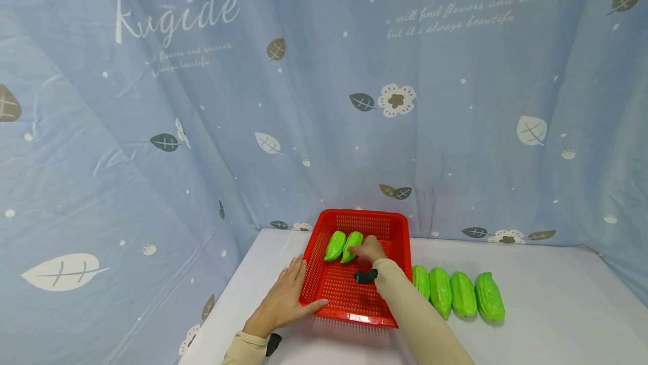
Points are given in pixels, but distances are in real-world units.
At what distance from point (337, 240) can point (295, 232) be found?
0.179 m

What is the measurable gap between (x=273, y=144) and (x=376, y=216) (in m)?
0.388

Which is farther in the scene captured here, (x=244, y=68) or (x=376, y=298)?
(x=376, y=298)

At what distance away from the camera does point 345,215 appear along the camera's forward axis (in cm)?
74.2

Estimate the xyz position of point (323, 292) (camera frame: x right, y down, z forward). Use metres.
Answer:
(-0.008, 0.325, 0.626)

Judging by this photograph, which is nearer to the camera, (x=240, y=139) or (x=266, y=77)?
(x=266, y=77)

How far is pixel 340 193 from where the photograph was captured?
28.20 inches

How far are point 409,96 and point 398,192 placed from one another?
28.5 cm

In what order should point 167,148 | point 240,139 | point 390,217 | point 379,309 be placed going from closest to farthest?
point 167,148 < point 379,309 < point 240,139 < point 390,217

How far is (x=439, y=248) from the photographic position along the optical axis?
72.8 cm

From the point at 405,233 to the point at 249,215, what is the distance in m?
0.521

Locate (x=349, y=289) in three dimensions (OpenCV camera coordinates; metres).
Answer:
(0.061, 0.312, 0.617)

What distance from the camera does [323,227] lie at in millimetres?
726

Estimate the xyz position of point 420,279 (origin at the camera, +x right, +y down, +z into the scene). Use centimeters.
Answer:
(23.2, 26.6, 57.9)

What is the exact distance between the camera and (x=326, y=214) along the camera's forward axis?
732 millimetres

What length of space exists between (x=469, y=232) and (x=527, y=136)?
0.337m

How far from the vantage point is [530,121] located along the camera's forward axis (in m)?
0.489

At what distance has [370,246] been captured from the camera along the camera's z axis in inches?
22.90

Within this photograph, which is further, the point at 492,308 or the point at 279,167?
the point at 279,167

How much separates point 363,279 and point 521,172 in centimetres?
47.4

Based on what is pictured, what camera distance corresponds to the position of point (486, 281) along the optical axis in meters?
0.562

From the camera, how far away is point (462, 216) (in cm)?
67.4

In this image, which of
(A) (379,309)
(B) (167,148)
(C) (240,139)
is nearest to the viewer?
(B) (167,148)
